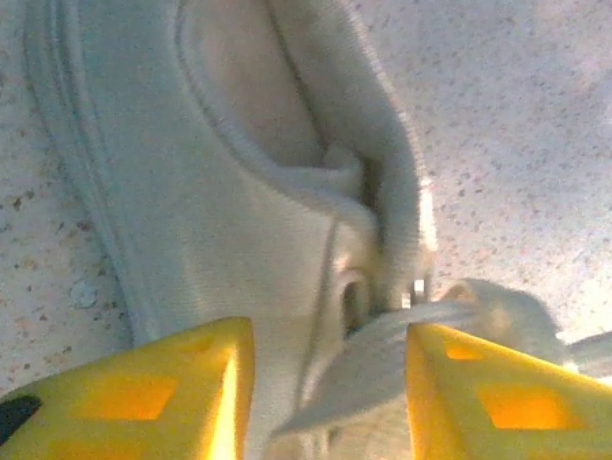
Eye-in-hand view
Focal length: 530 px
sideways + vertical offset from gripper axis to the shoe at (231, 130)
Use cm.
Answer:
left: 2.0cm, then up: 2.9cm
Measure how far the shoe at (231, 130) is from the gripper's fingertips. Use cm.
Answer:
around 4.6cm
